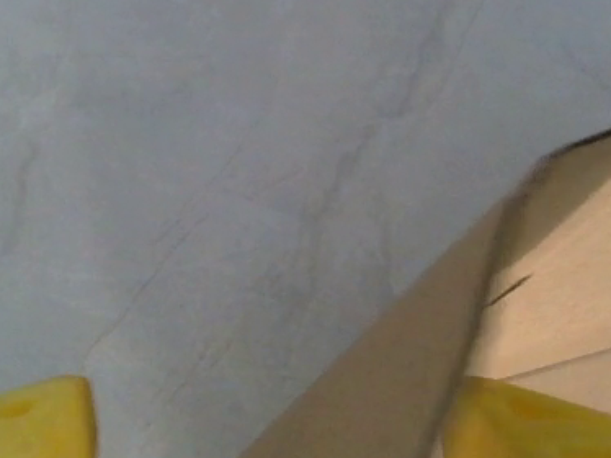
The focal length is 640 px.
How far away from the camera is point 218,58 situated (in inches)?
10.32

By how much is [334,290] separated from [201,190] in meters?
0.064

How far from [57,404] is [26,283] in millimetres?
148

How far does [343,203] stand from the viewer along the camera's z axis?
0.263 m

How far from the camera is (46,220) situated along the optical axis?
0.734ft

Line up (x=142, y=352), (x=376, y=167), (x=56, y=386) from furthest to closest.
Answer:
(x=376, y=167) > (x=142, y=352) > (x=56, y=386)

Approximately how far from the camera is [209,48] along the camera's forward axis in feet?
0.860

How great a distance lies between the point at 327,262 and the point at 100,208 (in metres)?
0.089

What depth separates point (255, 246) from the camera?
0.246 metres

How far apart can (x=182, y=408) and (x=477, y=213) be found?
5.78 inches

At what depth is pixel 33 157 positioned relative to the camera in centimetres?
22.7

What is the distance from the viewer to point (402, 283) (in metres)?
0.262

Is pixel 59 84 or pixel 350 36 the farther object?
pixel 350 36

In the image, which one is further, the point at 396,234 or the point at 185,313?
the point at 396,234

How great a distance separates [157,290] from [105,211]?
0.113ft

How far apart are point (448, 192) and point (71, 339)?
163mm

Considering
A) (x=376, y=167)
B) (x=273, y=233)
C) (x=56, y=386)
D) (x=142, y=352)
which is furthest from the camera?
(x=376, y=167)

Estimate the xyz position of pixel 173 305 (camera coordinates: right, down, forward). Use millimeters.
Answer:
(-47, 27, 231)

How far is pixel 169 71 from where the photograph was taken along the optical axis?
25.3 cm

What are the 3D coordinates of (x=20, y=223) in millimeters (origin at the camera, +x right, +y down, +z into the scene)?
(-100, -2, 220)

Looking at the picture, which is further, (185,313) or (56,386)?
(185,313)

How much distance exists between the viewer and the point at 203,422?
0.224 meters

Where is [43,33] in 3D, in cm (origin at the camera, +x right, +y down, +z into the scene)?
(-10.3, -7.7, 24.1)
